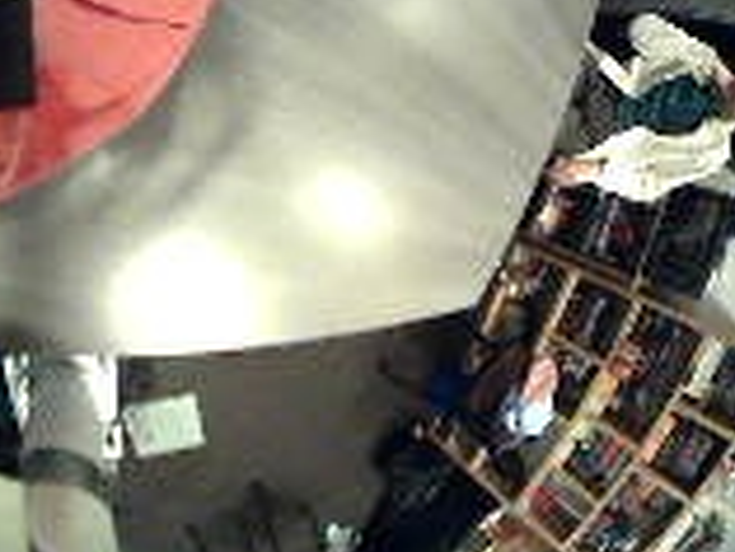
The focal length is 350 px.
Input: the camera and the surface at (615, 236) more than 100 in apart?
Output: no
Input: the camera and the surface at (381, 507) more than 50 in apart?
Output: yes
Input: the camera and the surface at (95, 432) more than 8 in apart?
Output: yes
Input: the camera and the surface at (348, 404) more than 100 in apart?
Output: no
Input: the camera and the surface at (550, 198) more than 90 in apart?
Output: no
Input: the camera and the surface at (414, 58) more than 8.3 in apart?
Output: yes
